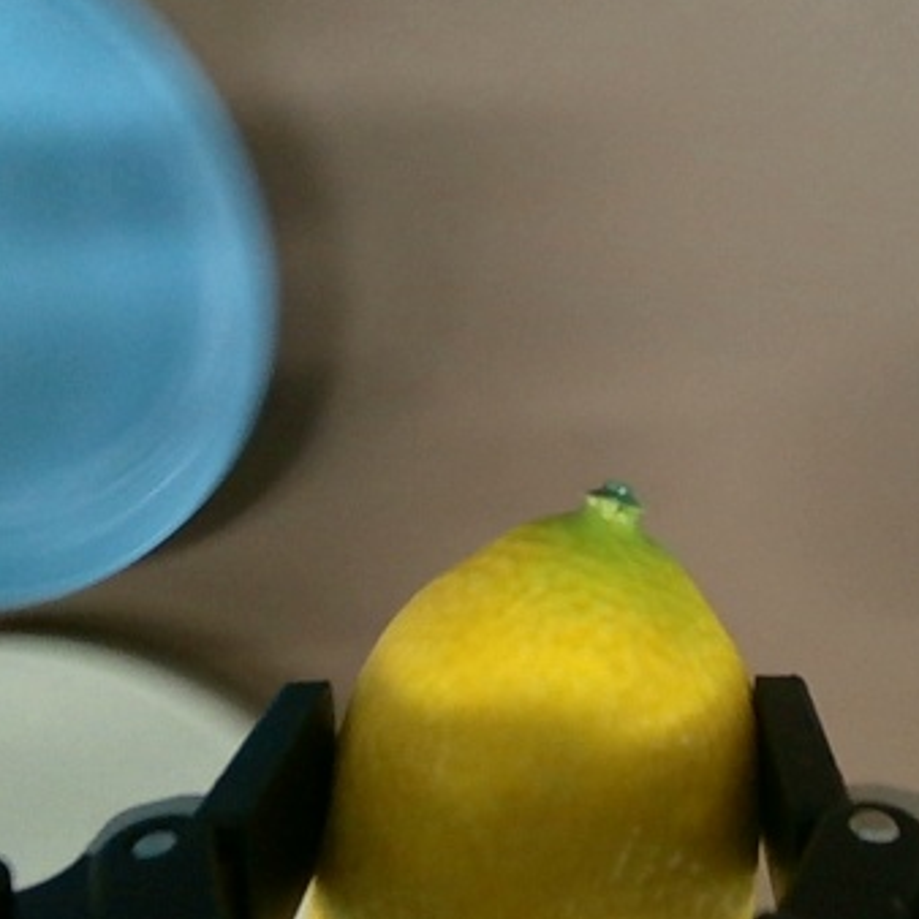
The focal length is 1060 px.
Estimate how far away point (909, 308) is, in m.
0.29
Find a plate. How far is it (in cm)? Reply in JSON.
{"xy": [4, 259], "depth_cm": 28.8}
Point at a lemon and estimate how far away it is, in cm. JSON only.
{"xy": [542, 817], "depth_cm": 12.3}
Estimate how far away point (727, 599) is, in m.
0.32
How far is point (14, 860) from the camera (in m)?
0.35
